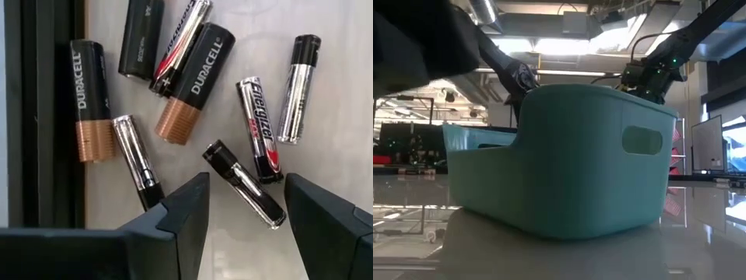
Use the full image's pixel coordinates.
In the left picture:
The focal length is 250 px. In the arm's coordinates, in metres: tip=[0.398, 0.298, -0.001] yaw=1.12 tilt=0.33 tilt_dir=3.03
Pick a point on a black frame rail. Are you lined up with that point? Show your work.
Black frame rail: pixel (42, 109)
Going straight down, the gripper lands at: (242, 186)
Gap right in the picture: about -0.079 m
Gap up in the picture: about 0.034 m
Picture right, in the arm's axes = (cos(yaw), sin(yaw)) = (cos(1.12), sin(1.12)) = (0.436, 0.900)
Picture up, in the arm's axes = (-sin(yaw), cos(yaw)) = (-0.900, 0.436)
Move = gap right * picture right + gap up * picture up = -0.079 * (0.436, 0.900) + 0.034 * (-0.900, 0.436) = (-0.065, -0.056) m
Target = tip + move = (0.398, 0.298) + (-0.065, -0.056) = (0.333, 0.242) m
Distance to move = sqrt((-0.065)^2 + (-0.056)^2) = 0.086 m
Lined up (within 0.02 m)? 0.086 >= 0.02, so no
